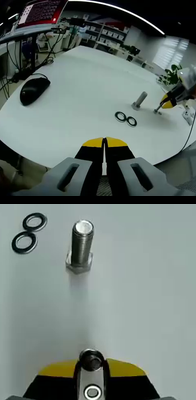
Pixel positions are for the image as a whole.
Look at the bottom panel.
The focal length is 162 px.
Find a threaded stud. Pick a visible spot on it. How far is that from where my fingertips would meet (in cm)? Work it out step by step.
Where the fingertips would meet: pixel (98, 355), depth ≈ 12.8 cm
Threaded stud: pixel (81, 245), depth ≈ 14.6 cm
Forward = object depth - fingertip depth = 14.6 - 12.8 = 1.8 cm
Right of the fingertips ≈ -1.4 cm
Down from the fingertips ≈ -9.5 cm
Straight-line distance = √(forward² + right² + down²) = √(1.8² + (-1.4)² + (-9.5)²) = 9.8 cm
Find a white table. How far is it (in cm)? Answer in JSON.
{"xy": [175, 259], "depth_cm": 21.1}
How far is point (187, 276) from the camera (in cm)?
20.4
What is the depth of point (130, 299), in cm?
18.5
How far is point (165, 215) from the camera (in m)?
0.24
